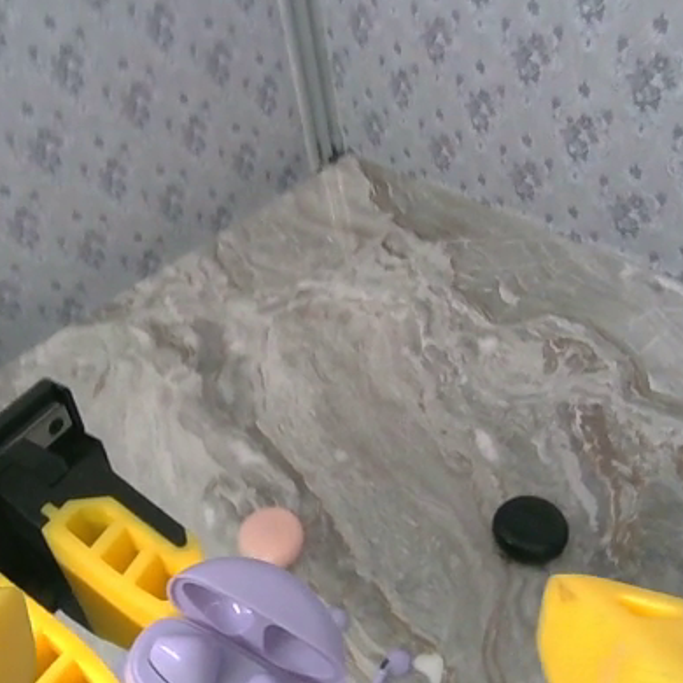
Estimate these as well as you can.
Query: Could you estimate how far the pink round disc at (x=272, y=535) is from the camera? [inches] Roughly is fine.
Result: 20
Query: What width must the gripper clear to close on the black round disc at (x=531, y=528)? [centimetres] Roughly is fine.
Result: 5
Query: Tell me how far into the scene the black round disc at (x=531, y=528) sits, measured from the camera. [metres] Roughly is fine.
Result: 0.46
